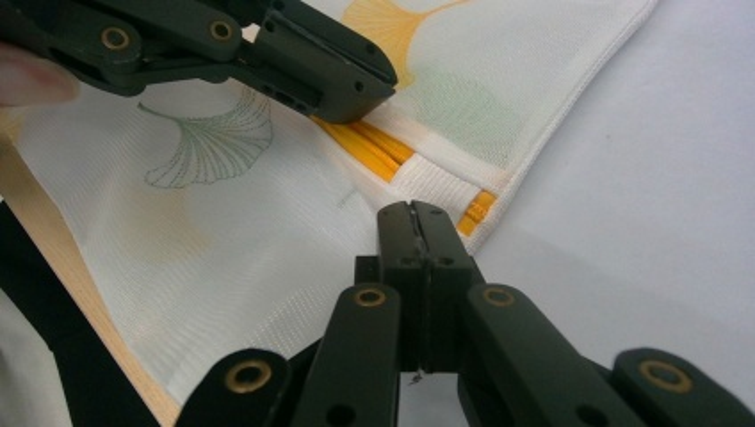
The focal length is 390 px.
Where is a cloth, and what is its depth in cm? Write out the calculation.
Position in the image: (218, 194)
Edge pixels: (88, 264), (625, 39)
Size in pixels = √((625 − 88)² + (264 − 39)²) = 582 px
Actual size ≈ 19.0 cm
Depth = focal length × actual size / size in pixels = 390 × 19.0 / 582 = 12.7 cm
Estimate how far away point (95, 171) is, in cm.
15.4
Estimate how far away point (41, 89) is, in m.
0.09
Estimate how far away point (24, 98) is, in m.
0.09
